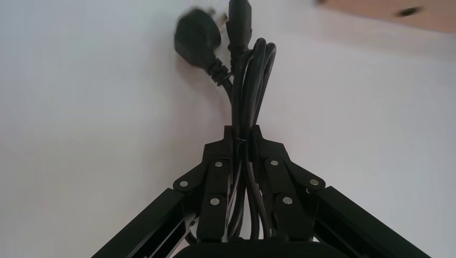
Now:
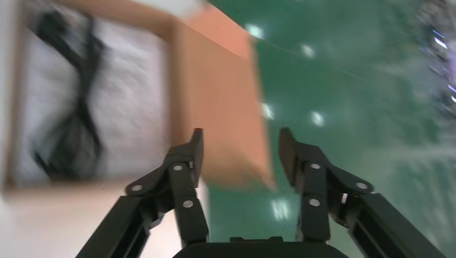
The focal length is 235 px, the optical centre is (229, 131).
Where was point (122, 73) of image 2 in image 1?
out of view
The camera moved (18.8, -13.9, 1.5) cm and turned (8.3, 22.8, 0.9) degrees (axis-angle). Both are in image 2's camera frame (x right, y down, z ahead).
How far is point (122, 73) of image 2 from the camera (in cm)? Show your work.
Same point in image 1: out of view, so can't triangulate
Depth ≈ 32.4 cm
